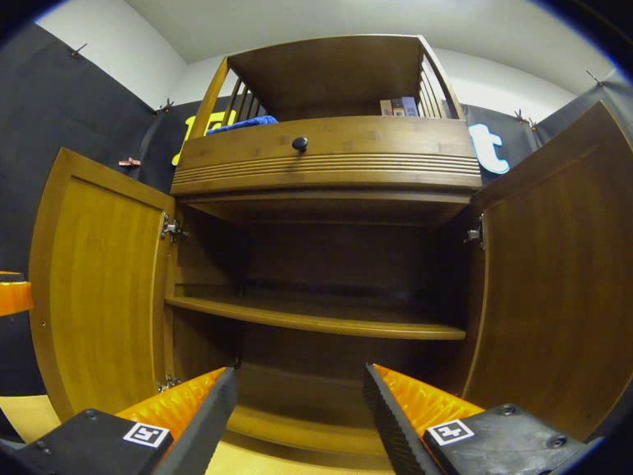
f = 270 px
Point column 440, row 333 is at a depth of three hundred thirty-nine millimetres.
The depth at the small dark knob at pixel column 300, row 143 is four hundred thirteen millimetres.
The depth at the cabinet at pixel column 329, row 163 is four hundred eleven millimetres.
distance from the cabinet at pixel column 329, row 163 to the small dark knob at pixel column 300, row 143 is roughly sixty-two millimetres
